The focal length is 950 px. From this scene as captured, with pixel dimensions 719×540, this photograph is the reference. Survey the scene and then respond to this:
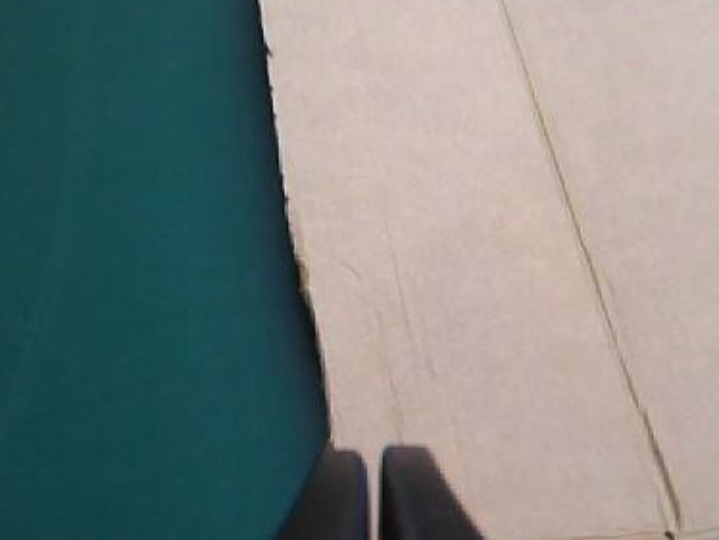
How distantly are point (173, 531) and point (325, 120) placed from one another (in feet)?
0.537

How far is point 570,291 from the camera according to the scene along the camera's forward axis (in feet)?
1.055

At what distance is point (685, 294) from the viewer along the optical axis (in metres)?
0.317

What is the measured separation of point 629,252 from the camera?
1.075 feet

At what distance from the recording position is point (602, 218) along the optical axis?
336 mm

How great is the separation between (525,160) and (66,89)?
18.8 cm

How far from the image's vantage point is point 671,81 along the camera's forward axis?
36.6cm

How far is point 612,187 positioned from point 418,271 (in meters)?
0.078

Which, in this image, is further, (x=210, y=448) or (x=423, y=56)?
(x=423, y=56)

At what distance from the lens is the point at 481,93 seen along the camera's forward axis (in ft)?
1.215

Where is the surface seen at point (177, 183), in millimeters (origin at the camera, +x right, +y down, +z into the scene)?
(-69, -33, 359)

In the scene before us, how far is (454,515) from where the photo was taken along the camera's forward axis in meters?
0.097

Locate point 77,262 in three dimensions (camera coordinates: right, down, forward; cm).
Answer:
(-10.1, -0.3, 34.4)

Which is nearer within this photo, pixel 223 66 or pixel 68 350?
pixel 68 350

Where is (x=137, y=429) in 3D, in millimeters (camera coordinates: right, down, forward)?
(-72, 52, 309)

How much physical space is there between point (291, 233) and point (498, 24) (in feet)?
0.427

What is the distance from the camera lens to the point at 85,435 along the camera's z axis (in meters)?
0.309

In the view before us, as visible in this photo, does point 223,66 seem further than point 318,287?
Yes

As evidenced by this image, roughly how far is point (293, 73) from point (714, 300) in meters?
0.181

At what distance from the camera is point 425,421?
0.301 meters

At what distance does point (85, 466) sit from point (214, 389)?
0.046 meters
